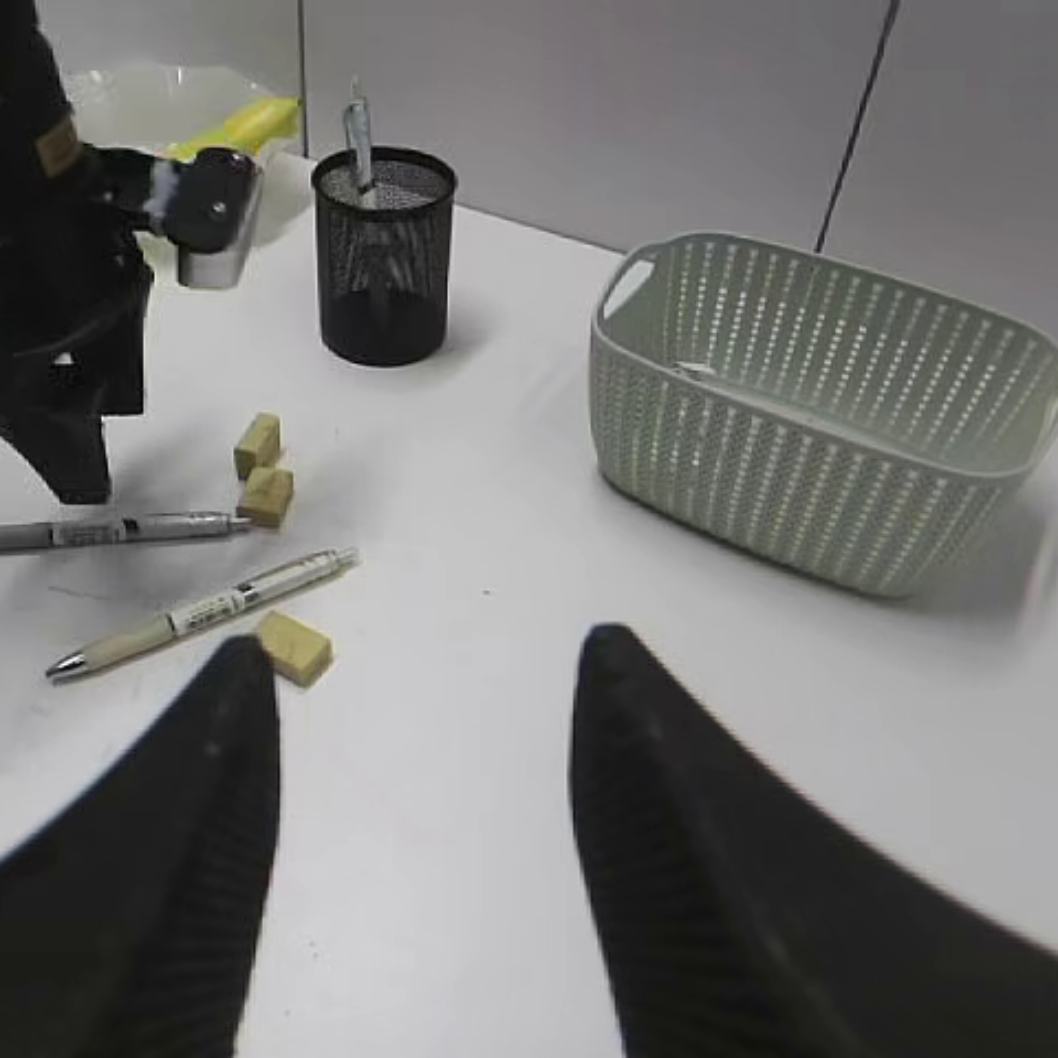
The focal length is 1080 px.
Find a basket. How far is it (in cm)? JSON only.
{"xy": [924, 406], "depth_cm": 57.5}
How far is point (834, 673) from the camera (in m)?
0.47
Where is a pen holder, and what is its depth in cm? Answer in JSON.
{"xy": [384, 252], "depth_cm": 59.2}
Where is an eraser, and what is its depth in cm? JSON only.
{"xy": [300, 651], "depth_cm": 45.4}
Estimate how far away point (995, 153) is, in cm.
60.8
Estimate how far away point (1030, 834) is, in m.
0.41
